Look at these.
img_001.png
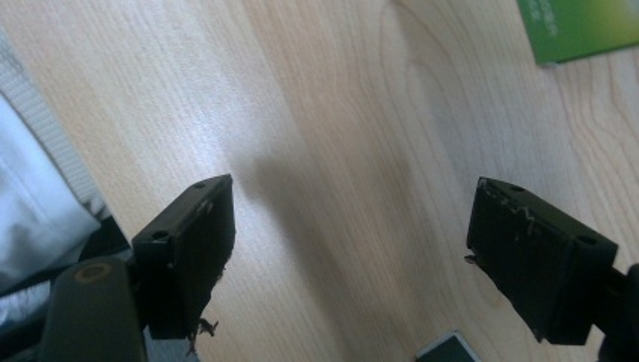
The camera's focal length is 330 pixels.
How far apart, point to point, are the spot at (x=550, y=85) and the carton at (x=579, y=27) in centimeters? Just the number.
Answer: 2.0
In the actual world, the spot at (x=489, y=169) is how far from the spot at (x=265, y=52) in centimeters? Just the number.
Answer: 9.5
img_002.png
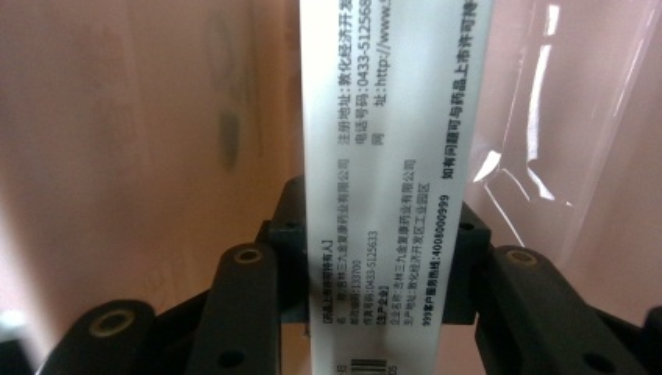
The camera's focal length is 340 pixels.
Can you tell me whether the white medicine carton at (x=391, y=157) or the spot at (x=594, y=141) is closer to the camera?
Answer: white medicine carton at (x=391, y=157)
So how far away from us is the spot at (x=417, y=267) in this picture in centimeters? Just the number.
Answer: 7.2
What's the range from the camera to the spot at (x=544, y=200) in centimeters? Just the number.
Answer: 16.3
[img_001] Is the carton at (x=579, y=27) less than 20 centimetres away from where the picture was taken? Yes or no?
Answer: Yes.
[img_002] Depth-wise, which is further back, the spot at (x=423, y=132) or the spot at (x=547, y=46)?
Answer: spot at (x=547, y=46)
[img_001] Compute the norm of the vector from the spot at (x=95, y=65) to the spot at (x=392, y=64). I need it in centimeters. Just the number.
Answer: 10.6
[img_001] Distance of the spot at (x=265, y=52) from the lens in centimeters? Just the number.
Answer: 11.6
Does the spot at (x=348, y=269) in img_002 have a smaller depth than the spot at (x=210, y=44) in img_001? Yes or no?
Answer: Yes.
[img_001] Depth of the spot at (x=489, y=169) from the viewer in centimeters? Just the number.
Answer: 12.6
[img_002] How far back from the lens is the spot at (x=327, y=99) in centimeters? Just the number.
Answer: 6.0
